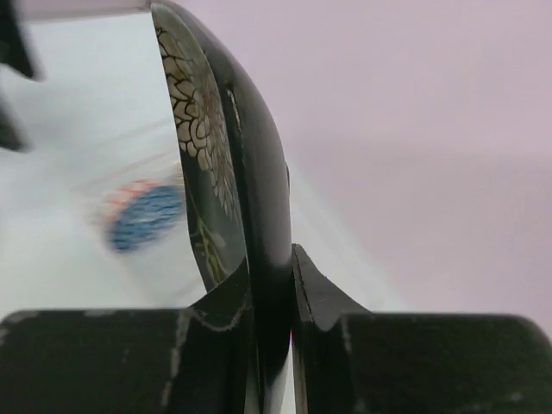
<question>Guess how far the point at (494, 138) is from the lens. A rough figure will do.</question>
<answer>48 centimetres</answer>
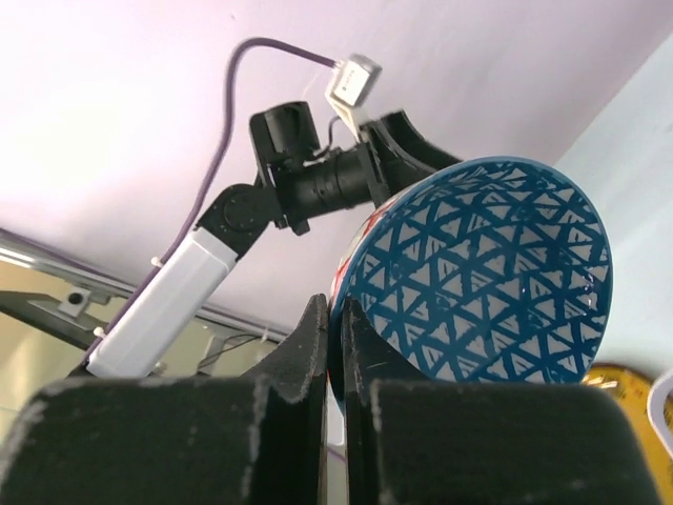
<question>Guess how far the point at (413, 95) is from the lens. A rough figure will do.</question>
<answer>55 centimetres</answer>
